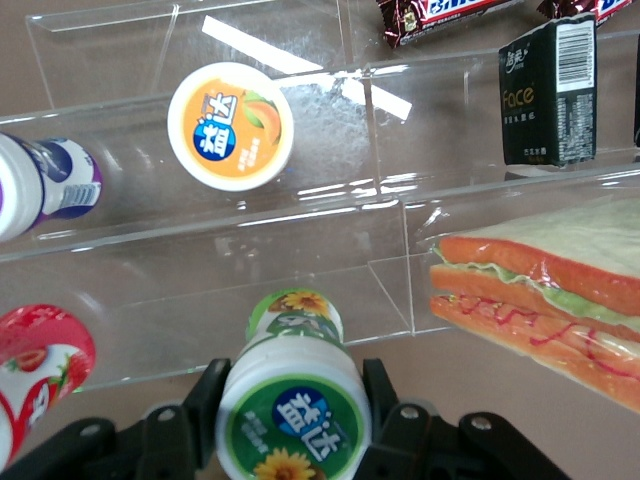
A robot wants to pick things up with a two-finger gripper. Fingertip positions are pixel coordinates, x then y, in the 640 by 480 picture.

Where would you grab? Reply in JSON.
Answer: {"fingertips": [[210, 200], [274, 63]]}

